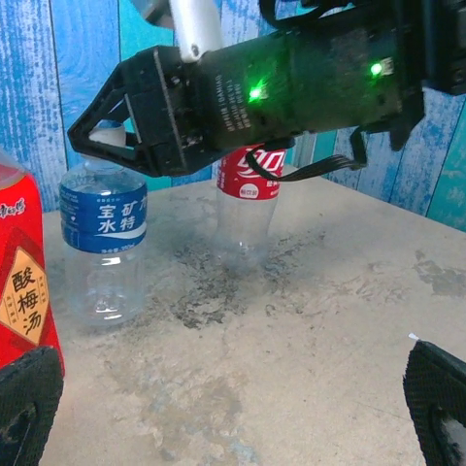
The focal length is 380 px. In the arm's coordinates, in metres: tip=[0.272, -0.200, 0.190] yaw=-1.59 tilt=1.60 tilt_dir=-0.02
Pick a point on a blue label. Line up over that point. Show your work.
Blue label: at (102, 223)
Where the gripper would land: below the image
Offset right in the image: about -0.096 m
Offset up in the image: about 0.195 m
Image right, in the arm's axes = (cos(yaw), sin(yaw)) = (cos(-1.59), sin(-1.59)) = (-0.019, -1.000)
Image up, in the arm's axes = (-sin(yaw), cos(yaw)) = (1.000, -0.019)
Move = offset right * image right + offset up * image up = -0.096 * (-0.019, -1.000) + 0.195 * (1.000, -0.019) = (0.197, 0.092) m
Target = tip + move = (0.272, -0.200) + (0.197, 0.092) = (0.469, -0.108) m
Length of the move = sqrt(0.197^2 + 0.092^2) = 0.217 m
Lined up already (within 0.02 m)? 0.217 >= 0.02, so no
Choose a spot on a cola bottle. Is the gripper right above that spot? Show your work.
Cola bottle: at (246, 196)
Where the gripper would land: below the image
Offset right in the image: about 0.020 m
Offset up in the image: about 0.304 m
Image right, in the arm's axes = (cos(yaw), sin(yaw)) = (cos(-1.59), sin(-1.59)) = (-0.019, -1.000)
Image up, in the arm's axes = (-sin(yaw), cos(yaw)) = (1.000, -0.019)
Move = offset right * image right + offset up * image up = 0.020 * (-0.019, -1.000) + 0.304 * (1.000, -0.019) = (0.304, -0.026) m
Target = tip + move = (0.272, -0.200) + (0.304, -0.026) = (0.576, -0.226) m
Length of the move = sqrt(0.304^2 + (-0.026)^2) = 0.305 m
Lined up (within 0.02 m)? 0.305 >= 0.02, so no
